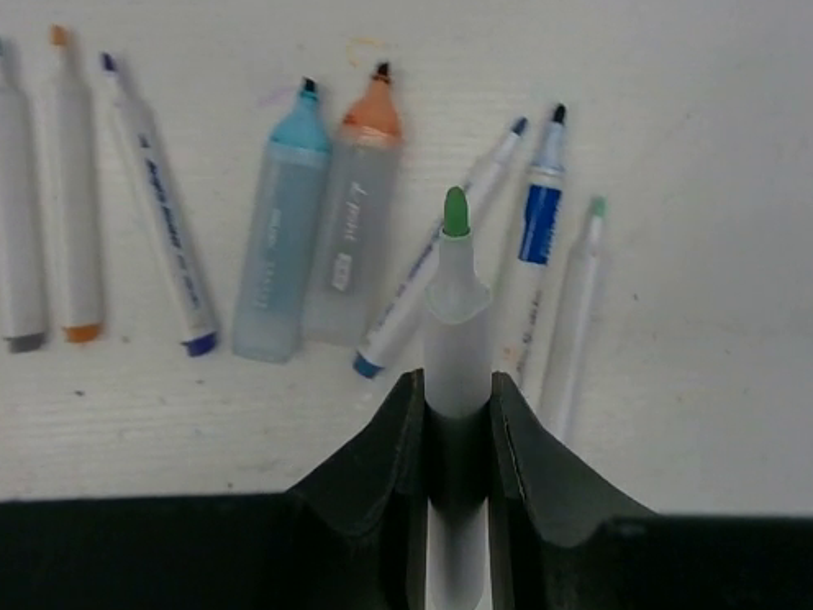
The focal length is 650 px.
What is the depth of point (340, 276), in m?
0.23
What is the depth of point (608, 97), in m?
0.24
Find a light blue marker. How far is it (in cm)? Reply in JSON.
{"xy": [277, 261], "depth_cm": 22.8}
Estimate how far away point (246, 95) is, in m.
0.23
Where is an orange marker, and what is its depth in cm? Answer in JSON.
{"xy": [349, 248], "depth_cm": 23.1}
